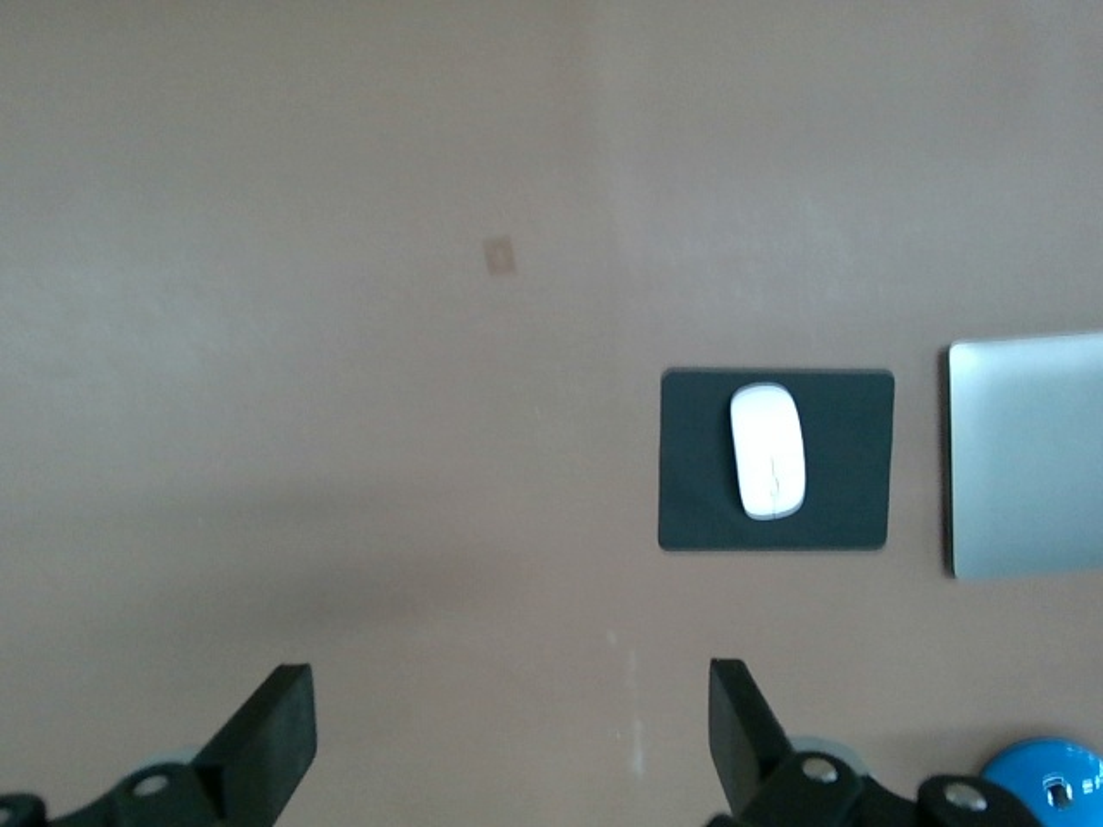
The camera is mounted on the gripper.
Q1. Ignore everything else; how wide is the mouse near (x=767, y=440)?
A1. 5.9 cm.

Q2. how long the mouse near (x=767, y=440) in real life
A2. 11.9 cm.

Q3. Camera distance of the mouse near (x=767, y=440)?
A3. 56.6 cm.

